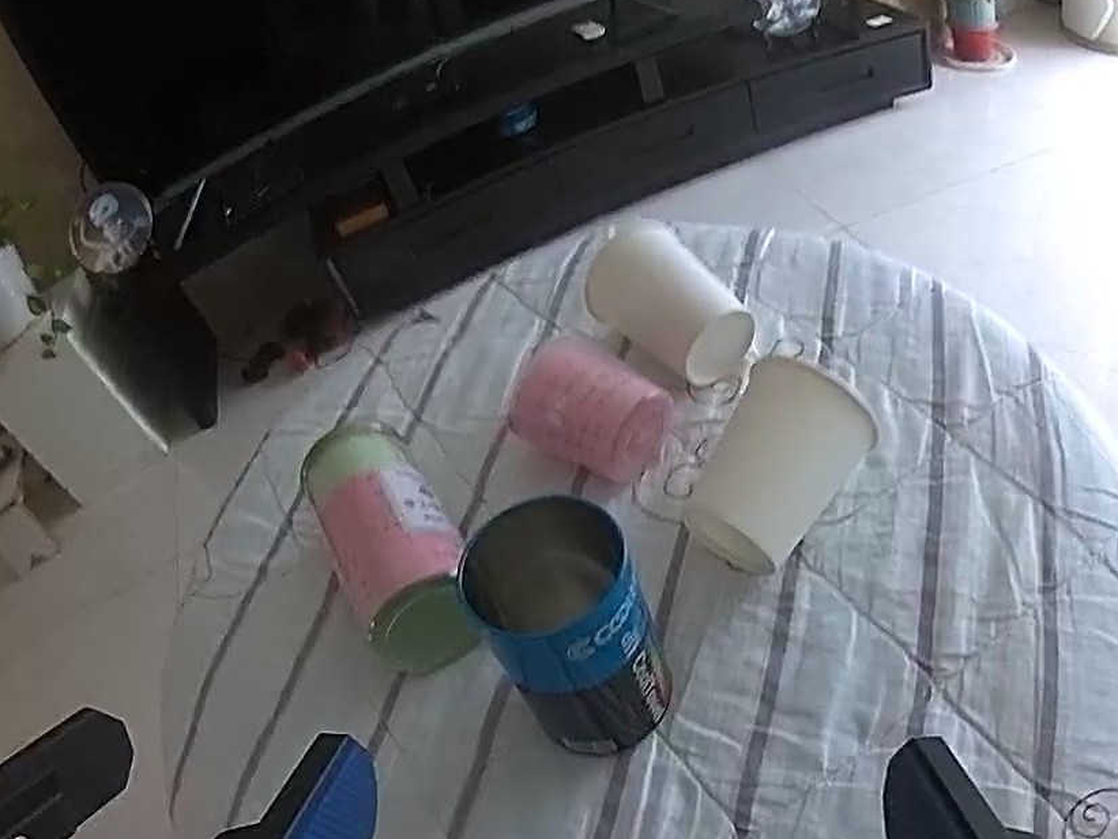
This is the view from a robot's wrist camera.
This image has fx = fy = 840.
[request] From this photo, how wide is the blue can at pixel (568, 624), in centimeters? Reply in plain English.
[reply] The span of the blue can at pixel (568, 624) from edge to edge is 6.2 centimeters.
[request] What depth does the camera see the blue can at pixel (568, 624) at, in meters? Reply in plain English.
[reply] The camera sees the blue can at pixel (568, 624) at a depth of 0.297 meters.
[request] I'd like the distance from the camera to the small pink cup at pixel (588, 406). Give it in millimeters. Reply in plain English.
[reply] In this image, the depth of the small pink cup at pixel (588, 406) is roughly 437 millimeters.
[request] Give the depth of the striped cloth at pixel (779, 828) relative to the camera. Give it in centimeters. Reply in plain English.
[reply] The striped cloth at pixel (779, 828) is at a depth of 33.9 centimeters.
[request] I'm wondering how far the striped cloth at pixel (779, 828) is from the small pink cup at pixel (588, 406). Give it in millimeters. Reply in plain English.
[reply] The segment joining the small pink cup at pixel (588, 406) and the striped cloth at pixel (779, 828) has a length of 232 millimeters.
